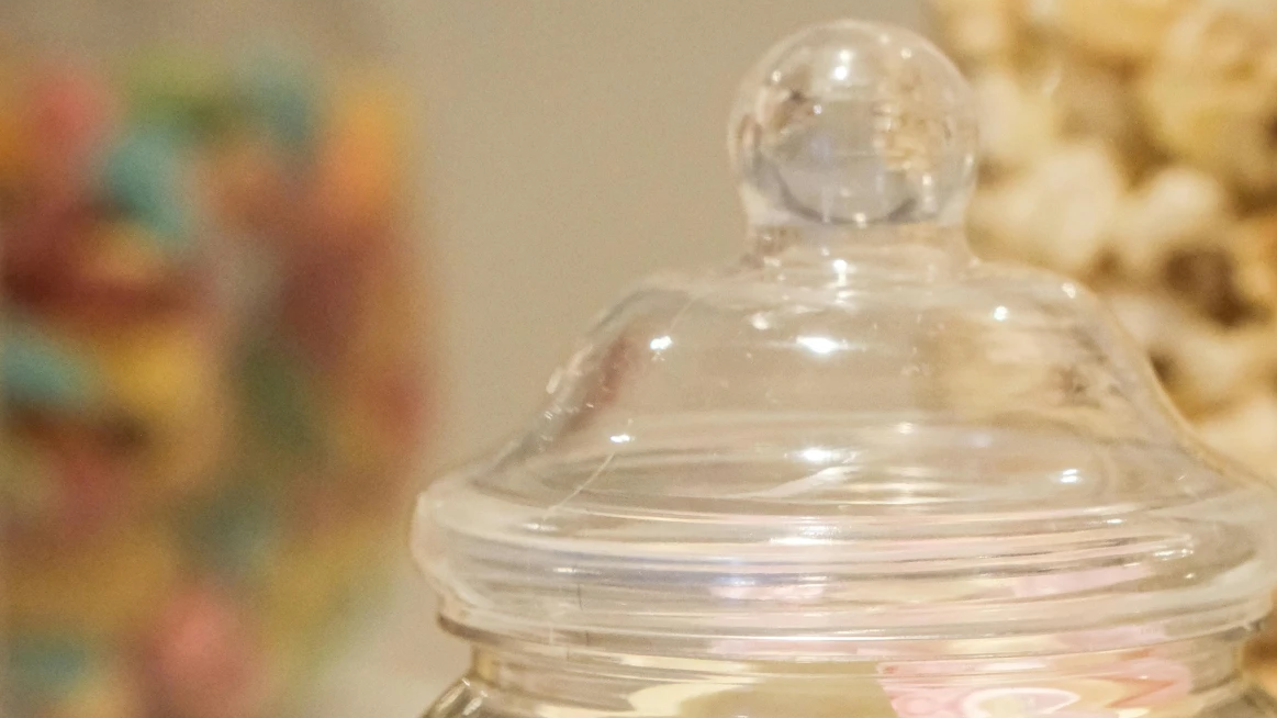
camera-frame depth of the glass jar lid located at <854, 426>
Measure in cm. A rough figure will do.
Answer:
35cm.
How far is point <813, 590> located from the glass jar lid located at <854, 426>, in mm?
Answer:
20mm.
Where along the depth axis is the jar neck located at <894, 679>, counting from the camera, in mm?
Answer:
332mm.
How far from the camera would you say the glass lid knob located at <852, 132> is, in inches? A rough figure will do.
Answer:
14in.
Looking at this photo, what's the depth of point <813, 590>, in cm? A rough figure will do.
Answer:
33cm.
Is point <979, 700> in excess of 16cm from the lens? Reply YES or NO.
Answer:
YES.
